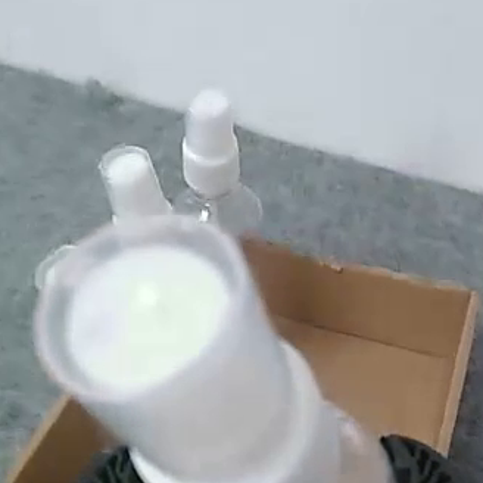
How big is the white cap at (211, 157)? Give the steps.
Actual span ≈ 4.3 cm
Opposite edges: (211, 90), (211, 196)
Apparent span = 196 − 90 = 106 px
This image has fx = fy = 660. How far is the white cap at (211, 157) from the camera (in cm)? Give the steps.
Depth = focal length × actual span ÷ apparent span = 660 × 4.3 ÷ 106 = 26.8 cm
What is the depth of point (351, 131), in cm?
45.8
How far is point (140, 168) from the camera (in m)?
0.24
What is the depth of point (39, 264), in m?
0.40
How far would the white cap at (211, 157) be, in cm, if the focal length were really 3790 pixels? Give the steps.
Depth = focal length × actual span ÷ apparent span = 3790 × 4.3 ÷ 106 = 153.7 cm
